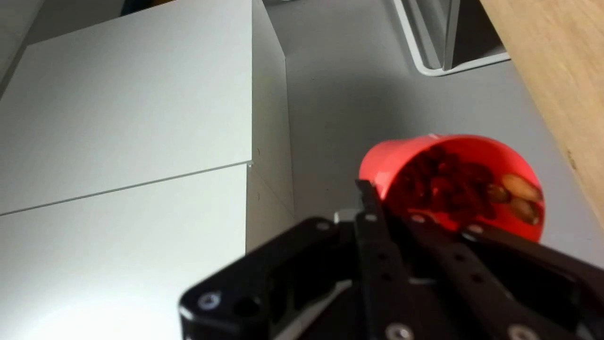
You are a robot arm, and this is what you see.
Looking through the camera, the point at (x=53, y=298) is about 63 centimeters away.
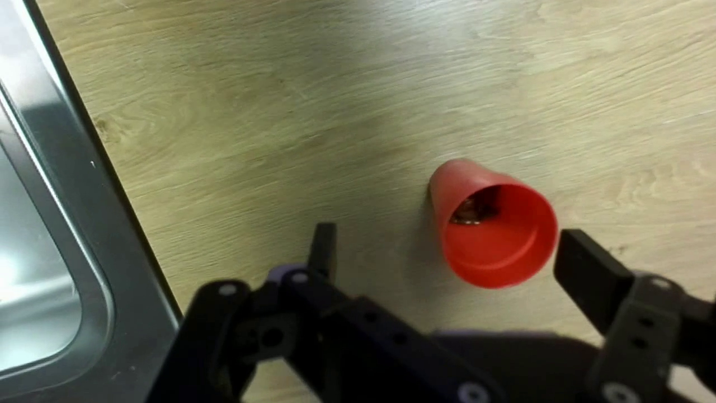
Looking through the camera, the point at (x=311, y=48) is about 33 centimeters away.
